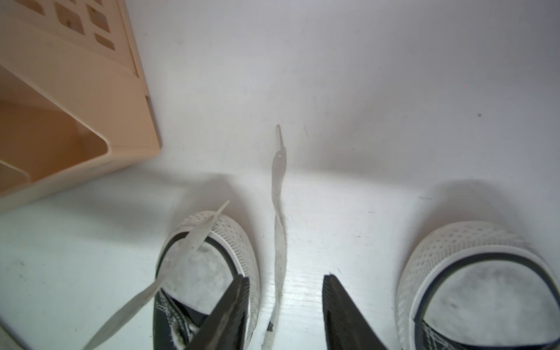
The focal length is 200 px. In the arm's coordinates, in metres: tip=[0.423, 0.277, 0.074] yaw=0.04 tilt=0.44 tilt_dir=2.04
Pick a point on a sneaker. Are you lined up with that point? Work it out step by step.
Sneaker: at (195, 286)
Where the gripper would land: (297, 235)
Gap right in the picture: about -0.066 m
Gap up in the picture: about -0.024 m
Picture right, in the arm's axes = (cos(yaw), sin(yaw)) = (cos(0.04), sin(0.04)) = (0.999, 0.040)
Picture up, in the arm's axes = (-sin(yaw), cos(yaw)) = (-0.040, 0.999)
Move = gap right * picture right + gap up * picture up = -0.066 * (0.999, 0.040) + (-0.024) * (-0.040, 0.999) = (-0.065, -0.027) m
Goal = tip + move = (0.423, 0.277) + (-0.065, -0.027) = (0.358, 0.250) m
Length of the move = sqrt((-0.065)^2 + (-0.027)^2) = 0.070 m
Lined up (within 0.02 m)? 0.070 >= 0.02, so no
